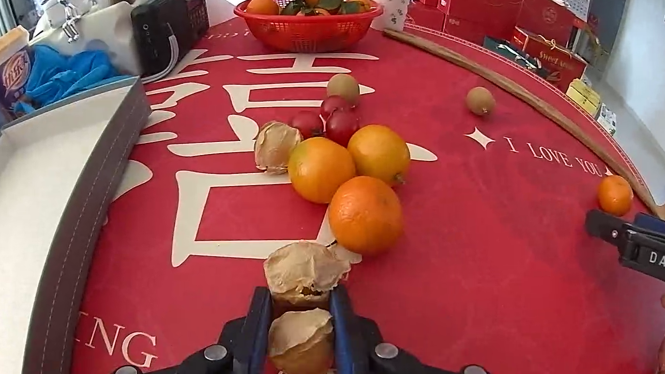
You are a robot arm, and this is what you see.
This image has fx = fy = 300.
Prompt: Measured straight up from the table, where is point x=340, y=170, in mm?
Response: 25 mm.

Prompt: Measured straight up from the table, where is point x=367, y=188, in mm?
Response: 32 mm.

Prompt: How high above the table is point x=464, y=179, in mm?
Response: 0 mm.

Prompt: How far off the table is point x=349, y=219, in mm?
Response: 26 mm.

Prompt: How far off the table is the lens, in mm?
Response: 126 mm.

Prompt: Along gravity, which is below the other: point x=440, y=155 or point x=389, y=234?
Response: Point x=440, y=155.

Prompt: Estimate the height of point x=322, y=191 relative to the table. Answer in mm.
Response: 18 mm.

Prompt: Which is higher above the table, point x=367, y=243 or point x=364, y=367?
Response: Point x=364, y=367.

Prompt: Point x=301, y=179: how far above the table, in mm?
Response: 21 mm.

